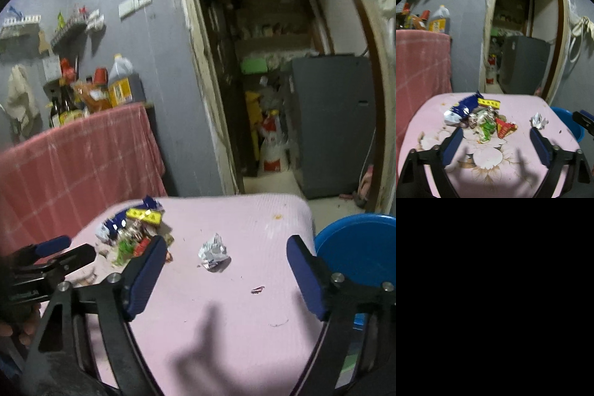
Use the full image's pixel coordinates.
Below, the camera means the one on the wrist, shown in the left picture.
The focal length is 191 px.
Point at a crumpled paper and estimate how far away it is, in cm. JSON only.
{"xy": [214, 252], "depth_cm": 21.3}
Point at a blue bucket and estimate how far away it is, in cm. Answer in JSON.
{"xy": [380, 256], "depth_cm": 32.1}
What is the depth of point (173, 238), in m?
0.28
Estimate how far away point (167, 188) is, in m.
0.83
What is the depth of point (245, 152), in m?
1.52
